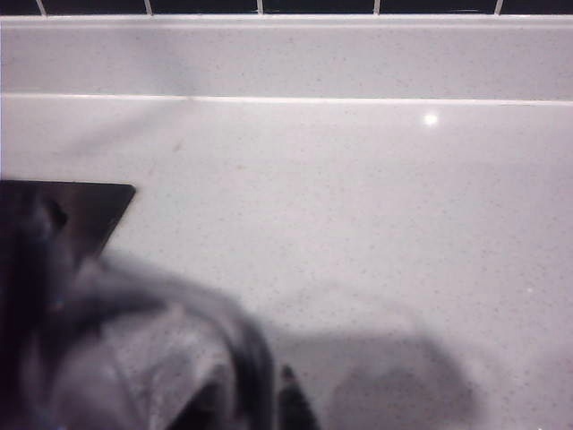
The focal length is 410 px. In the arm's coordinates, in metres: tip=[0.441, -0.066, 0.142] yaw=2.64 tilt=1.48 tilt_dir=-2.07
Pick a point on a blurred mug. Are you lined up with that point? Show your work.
Blurred mug: pixel (143, 357)
Spot straight below the gripper: below the image
Offset right in the image ~ -0.049 m
Offset up in the image ~ 0.035 m
Image right, in the arm's axes = (cos(yaw), sin(yaw)) = (cos(2.64), sin(2.64)) = (-0.877, 0.481)
Image up, in the arm's axes = (-sin(yaw), cos(yaw)) = (-0.481, -0.877)
Move = offset right * image right + offset up * image up = -0.049 * (-0.877, 0.481) + 0.035 * (-0.481, -0.877) = (0.026, -0.054) m
Goal = tip + move = (0.441, -0.066) + (0.026, -0.054) = (0.467, -0.120) m
Distance to move = sqrt(0.026**2 + (-0.054)**2) = 0.060 m
Lined up (within 0.02 m)? 0.060 >= 0.02, so no
